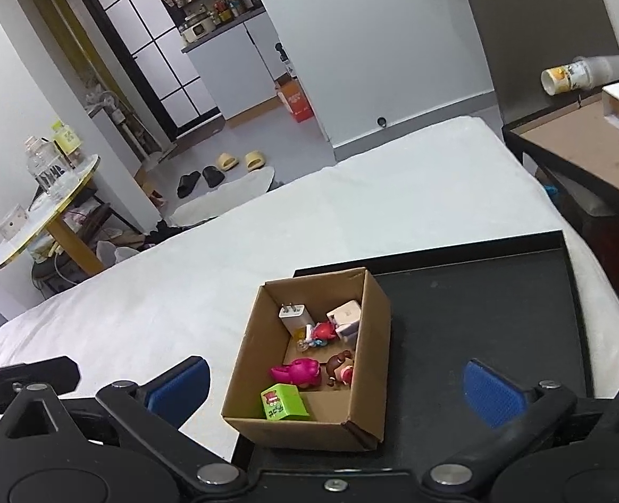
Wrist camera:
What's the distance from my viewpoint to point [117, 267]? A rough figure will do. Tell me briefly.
Point [117, 267] has a depth from the camera of 42 in.

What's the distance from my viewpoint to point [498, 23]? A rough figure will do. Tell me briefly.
Point [498, 23] has a depth from the camera of 29 in.

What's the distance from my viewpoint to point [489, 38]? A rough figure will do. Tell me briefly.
Point [489, 38] has a depth from the camera of 30 in.

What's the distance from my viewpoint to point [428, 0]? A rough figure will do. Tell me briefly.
Point [428, 0] has a depth from the camera of 55 in.

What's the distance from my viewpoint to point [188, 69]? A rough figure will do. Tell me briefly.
Point [188, 69] has a depth from the camera of 123 in.

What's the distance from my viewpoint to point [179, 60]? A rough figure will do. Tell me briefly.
Point [179, 60] has a depth from the camera of 120 in.

